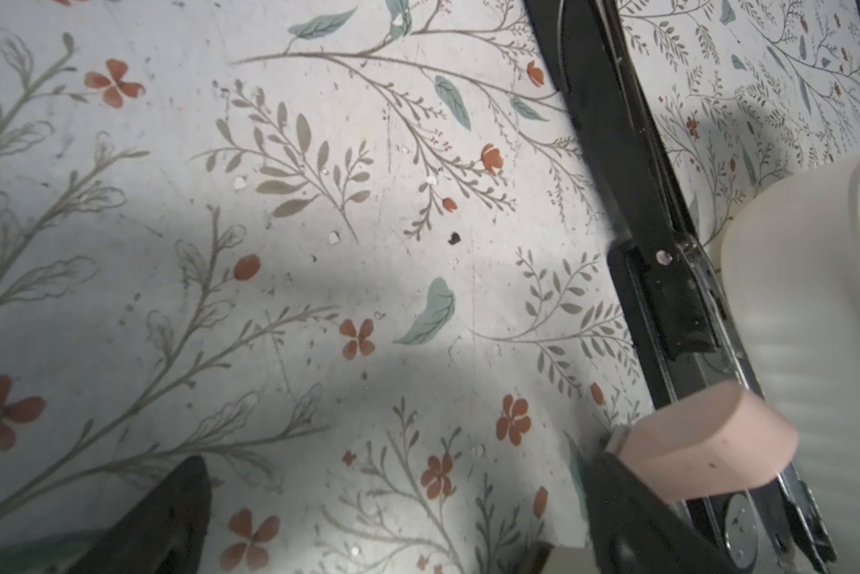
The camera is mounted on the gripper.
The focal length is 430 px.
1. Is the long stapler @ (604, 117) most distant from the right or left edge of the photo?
Left.
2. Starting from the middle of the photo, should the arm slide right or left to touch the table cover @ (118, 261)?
Left.
